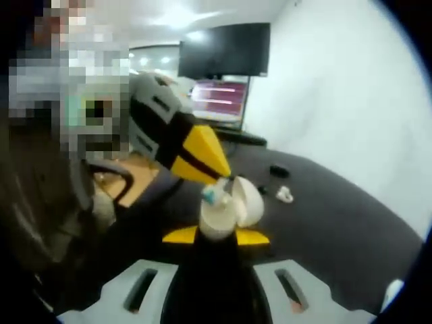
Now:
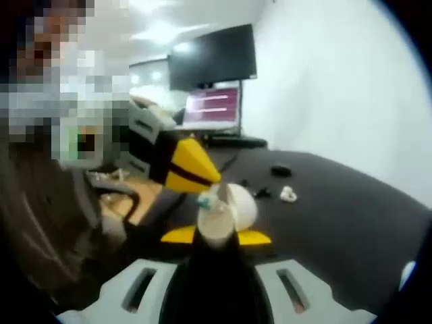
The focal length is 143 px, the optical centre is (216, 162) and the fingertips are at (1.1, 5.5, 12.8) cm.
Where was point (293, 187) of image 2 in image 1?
[290, 189]
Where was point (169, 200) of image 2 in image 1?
[163, 186]
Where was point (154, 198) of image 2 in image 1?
[149, 183]
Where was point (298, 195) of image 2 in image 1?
[295, 197]
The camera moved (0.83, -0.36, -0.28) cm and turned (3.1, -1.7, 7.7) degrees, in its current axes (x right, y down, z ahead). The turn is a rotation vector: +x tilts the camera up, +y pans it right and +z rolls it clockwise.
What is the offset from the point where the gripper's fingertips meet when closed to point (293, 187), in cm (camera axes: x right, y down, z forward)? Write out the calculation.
Same point in image 1: (290, 189)
Lens distortion: too large to triangulate
Estimated depth ~ 25.2 cm
Right of the camera ~ 15.5 cm
Down from the camera ~ 5.0 cm
Offset = (right, down, depth) - fingertips = (15.5, 5.0, 25.2) - (1.1, 5.5, 12.8) = (14.4, -0.5, 12.4) cm
Is that point where the fingertips would close? no
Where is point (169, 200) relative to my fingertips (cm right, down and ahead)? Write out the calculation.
Same point in image 1: (163, 186)
Lens distortion: small
Without the rotation = (163, 186) rotated by (-3.1, 1.7, -7.7) degrees = (171, 200)
Disparity in x = 171 - 169 = 2 px, too small to triangulate
Estimated depth ~ 20.4 cm
Right of the camera ~ -7.1 cm
Down from the camera ~ 5.7 cm
Offset = (right, down, depth) - fingertips = (-7.1, 5.7, 20.4) - (1.1, 5.5, 12.8) = (-8.2, 0.2, 7.6) cm
Is that point where the fingertips would close? no
